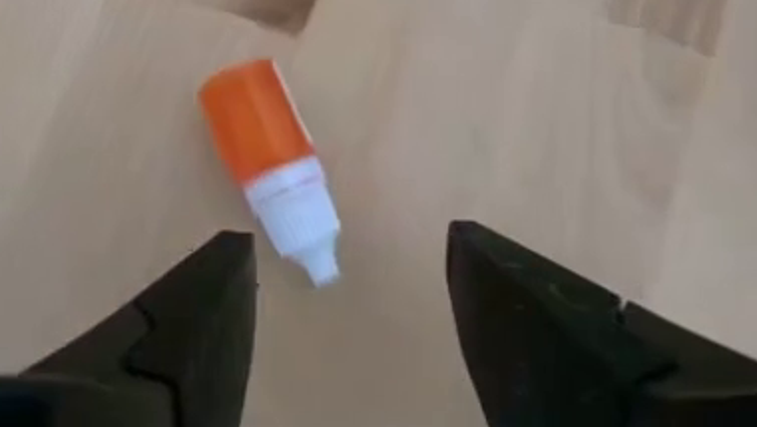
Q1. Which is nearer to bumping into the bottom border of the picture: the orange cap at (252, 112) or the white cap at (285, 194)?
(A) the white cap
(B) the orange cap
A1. A

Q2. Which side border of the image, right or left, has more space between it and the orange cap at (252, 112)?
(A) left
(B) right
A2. B

